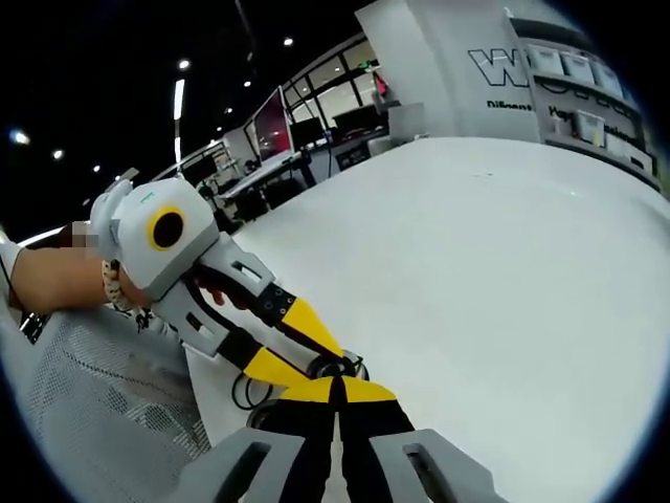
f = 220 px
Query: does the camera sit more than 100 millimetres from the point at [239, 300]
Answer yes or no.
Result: yes
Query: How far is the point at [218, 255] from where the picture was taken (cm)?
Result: Approximately 15.0 centimetres.
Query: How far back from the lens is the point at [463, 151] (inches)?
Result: 22.1 inches from the camera.
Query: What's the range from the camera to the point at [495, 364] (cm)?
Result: It's roughly 11.2 centimetres from the lens.
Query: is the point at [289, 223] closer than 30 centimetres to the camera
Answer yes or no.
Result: no
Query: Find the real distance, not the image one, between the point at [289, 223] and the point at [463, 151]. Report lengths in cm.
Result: I'd say 58.9 centimetres.
